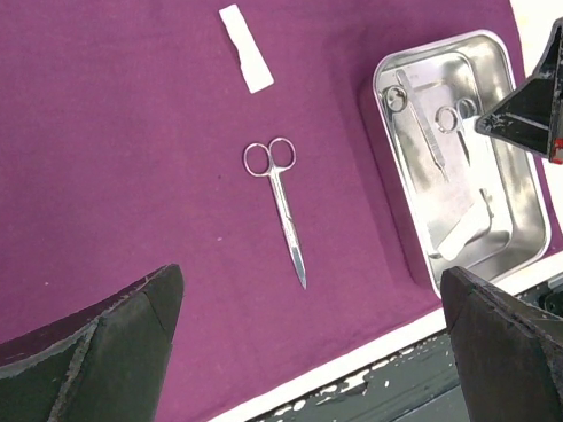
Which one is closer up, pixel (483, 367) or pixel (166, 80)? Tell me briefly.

Between pixel (483, 367) and pixel (166, 80), the one closer to the camera is pixel (483, 367).

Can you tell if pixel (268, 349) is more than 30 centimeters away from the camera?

Yes.

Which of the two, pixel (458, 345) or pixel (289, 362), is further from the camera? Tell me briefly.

Of the pair pixel (458, 345) and pixel (289, 362), the one farther out is pixel (289, 362).

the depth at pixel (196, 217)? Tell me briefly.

Relative to the camera, pixel (196, 217) sits at a depth of 38.3 centimeters.

